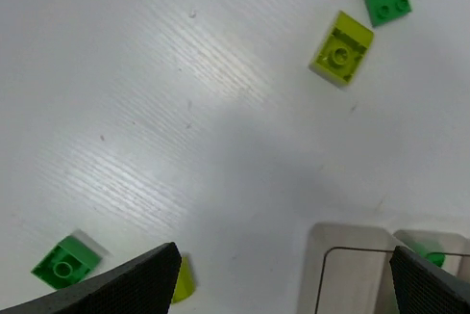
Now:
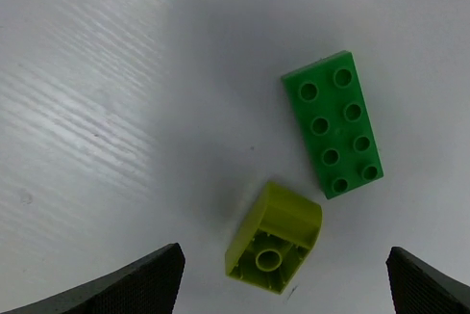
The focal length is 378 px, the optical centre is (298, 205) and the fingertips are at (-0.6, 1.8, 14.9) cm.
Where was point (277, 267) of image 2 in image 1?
[346, 62]
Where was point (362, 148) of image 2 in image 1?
out of view
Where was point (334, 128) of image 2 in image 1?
out of view
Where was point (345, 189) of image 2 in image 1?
[387, 14]
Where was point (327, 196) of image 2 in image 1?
[376, 24]
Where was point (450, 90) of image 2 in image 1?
out of view
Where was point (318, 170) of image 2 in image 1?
[369, 3]
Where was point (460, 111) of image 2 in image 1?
out of view
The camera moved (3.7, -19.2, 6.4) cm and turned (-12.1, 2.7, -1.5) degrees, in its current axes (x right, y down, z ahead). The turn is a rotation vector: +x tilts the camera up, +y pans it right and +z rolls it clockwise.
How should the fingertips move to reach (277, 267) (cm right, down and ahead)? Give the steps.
In image 1: (346, 62)
Lens distortion: small
With the camera's turn undone = (346, 62) rotated by (12.1, -2.7, 1.5) degrees = (338, -36)
Parallax in y = -36 - 267 = -303 px
Pixels from centre = -36 - 205 = -241 px
Depth = (focal length × move down - pixels from centre × move ahead) / parallax = (378 × (-19.2) - (-241) × 6.4) / (-303) = (-7257.6 - (-1542.4)) / (-303) = -5715.2 / (-303) = 18.9 cm
Right of the camera = (x - centre x) × depth / focal length = (277 - 298) × 18.9 / 378 = -1.1 cm
Down from the camera = (y - centre y) × depth / focal length = (267 - 205) × 18.9 / 378 = 3.1 cm
From the fingertips = (right, down, depth) - fingertips = (-1.1, 3.1, 18.9) - (-0.6, 1.8, 14.9) = (-0.5, 1.3, 4.0) cm
Between the fingers? no
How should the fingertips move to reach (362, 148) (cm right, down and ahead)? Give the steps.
In image 1: out of view, so can't triangulate
Estimated depth ≈ 17.9 cm
Right of the camera = (x - centre x) × depth / focal length = (362 - 298) × 17.9 / 378 = 3.0 cm
Down from the camera = (y - centre y) × depth / focal length = (148 - 205) × 17.9 / 378 = -2.7 cm
From the fingertips = (right, down, depth) - fingertips = (3.0, -2.7, 17.9) - (-0.6, 1.8, 14.9) = (3.6, -4.5, 3.0) cm
Between the fingers? no
